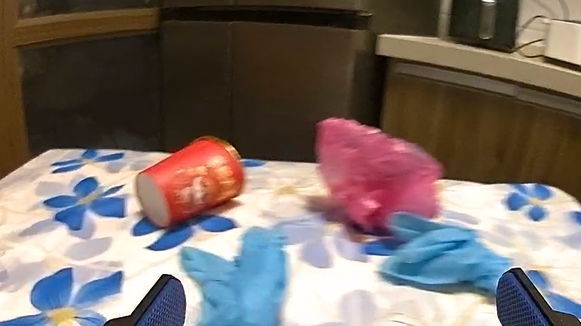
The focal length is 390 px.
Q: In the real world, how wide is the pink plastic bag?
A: 0.100 m
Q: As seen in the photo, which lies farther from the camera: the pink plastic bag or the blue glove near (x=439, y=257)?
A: The pink plastic bag
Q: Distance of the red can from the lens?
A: 0.315 m
